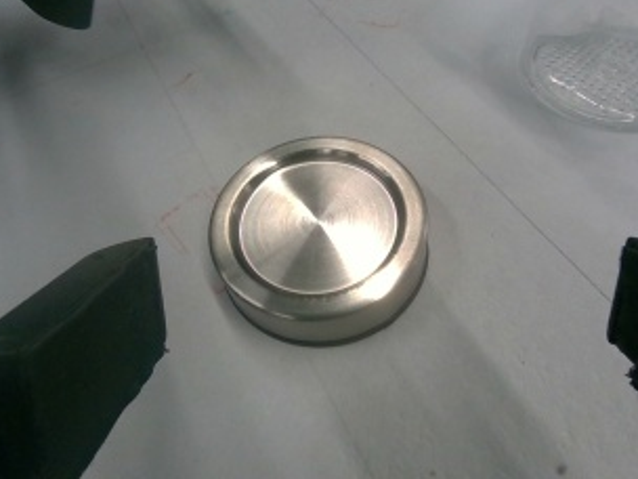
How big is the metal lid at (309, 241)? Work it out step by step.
True size ≈ 6.8 cm
Opposite edges: (210, 241), (424, 241)
Size in pixels = 424 - 210 = 214 px
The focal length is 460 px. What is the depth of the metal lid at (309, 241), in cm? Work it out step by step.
Depth = focal length × true size / size in pixels = 460 × 6.8 / 214 = 14.6 cm
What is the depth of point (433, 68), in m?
0.214
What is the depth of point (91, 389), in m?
0.065
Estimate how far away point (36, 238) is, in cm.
17.5
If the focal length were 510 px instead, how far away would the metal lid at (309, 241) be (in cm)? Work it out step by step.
Depth = focal length × true size / size in pixels = 510 × 6.8 / 214 = 16.2 cm
